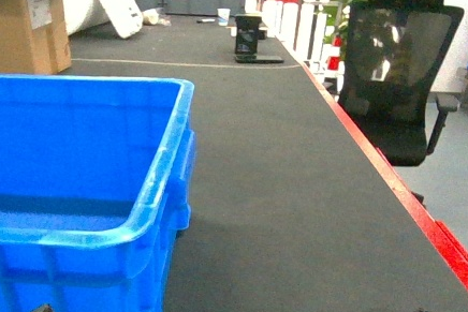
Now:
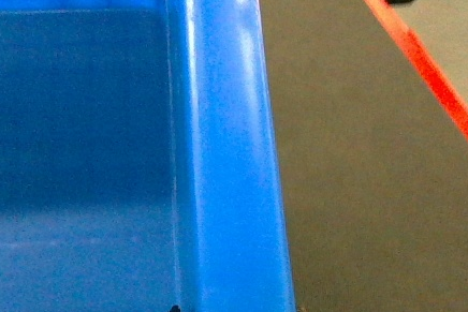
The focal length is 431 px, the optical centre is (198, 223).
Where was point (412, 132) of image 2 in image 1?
[363, 200]
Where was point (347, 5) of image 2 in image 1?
[332, 131]
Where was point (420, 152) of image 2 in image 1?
[366, 211]
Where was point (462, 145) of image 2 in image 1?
[401, 210]
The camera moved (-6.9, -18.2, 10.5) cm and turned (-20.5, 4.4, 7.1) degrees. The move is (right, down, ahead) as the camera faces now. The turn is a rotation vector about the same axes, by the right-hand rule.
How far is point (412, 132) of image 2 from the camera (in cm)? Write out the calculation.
Match in image 1: (363, 200)
Lens distortion: small
Corrected for the turn = (363, 200) rotated by (20.5, -4.4, -7.1) degrees = (325, 18)
Parallax in y = 18 − 132 = -114 px
Pixels from centre = 18 − 223 = -205 px
Depth = (focal length × move down − pixels from centre × move ahead) ÷ parallax = (431 × (-18.2) − (-205) × 10.5) ÷ (-114) = (-7844.2 − (-2152.5)) ÷ (-114) = -5691.7 ÷ (-114) = 49.9 cm
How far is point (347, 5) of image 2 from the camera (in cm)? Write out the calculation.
Match in image 1: (332, 131)
Lens distortion: small
Corrected for the turn = (332, 131) rotated by (20.5, -4.4, -7.1) degrees = (291, -65)
Parallax in y = -65 − 5 = -70 px
Pixels from centre = -65 − 223 = -288 px
Depth = (focal length × move down − pixels from centre × move ahead) ÷ parallax = (431 × (-18.2) − (-288) × 10.5) ÷ (-70) = (-7844.2 − (-3024)) ÷ (-70) = -4820.2 ÷ (-70) = 68.9 cm
